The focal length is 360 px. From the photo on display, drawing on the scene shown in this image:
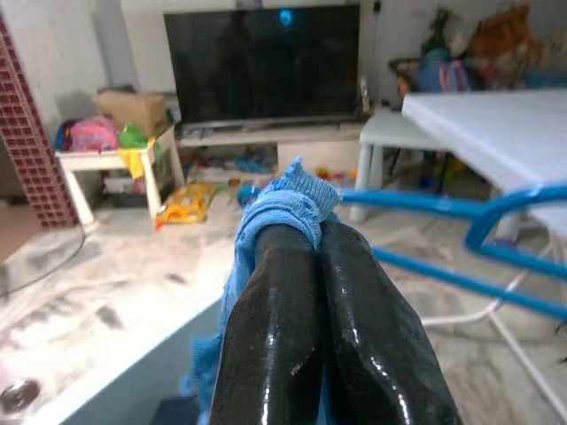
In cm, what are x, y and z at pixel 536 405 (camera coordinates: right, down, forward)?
(61.8, 48.1, 88.9)

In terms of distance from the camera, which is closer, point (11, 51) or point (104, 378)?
point (104, 378)

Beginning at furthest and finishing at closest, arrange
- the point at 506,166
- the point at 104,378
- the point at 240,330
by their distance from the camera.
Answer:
the point at 506,166 > the point at 104,378 > the point at 240,330

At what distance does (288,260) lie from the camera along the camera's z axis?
0.069 m

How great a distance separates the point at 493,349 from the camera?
1.028 meters

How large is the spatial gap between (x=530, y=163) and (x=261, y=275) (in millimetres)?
593

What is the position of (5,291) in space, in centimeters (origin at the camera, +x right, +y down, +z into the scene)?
(-100.4, 28.5, 127.9)

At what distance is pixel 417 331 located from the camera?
0.060 metres

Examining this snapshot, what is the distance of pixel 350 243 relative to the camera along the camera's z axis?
0.078m

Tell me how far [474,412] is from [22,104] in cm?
187.4

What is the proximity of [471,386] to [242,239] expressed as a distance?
106.8 centimetres

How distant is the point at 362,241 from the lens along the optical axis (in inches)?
3.23

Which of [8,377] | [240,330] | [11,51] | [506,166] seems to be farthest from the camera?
[11,51]

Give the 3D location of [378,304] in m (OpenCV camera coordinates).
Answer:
(0.016, 0.016, 0.061)

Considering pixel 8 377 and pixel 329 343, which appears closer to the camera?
pixel 329 343

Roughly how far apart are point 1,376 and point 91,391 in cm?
99.0

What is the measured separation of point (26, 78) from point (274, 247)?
1799 mm

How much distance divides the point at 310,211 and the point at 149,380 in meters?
0.302

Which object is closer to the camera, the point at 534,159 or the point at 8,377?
the point at 534,159

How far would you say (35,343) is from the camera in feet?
3.534

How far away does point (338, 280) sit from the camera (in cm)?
6.7

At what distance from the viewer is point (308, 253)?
75 mm

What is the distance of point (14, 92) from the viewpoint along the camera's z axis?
1.423 meters
